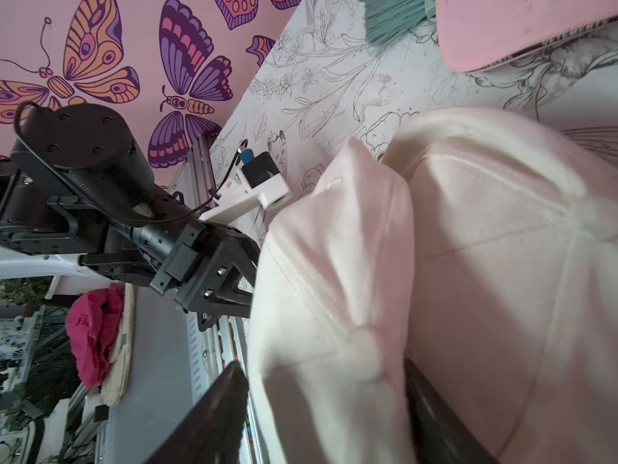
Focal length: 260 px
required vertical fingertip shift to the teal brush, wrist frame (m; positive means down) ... -0.15
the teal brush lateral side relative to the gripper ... right
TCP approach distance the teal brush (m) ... 0.26
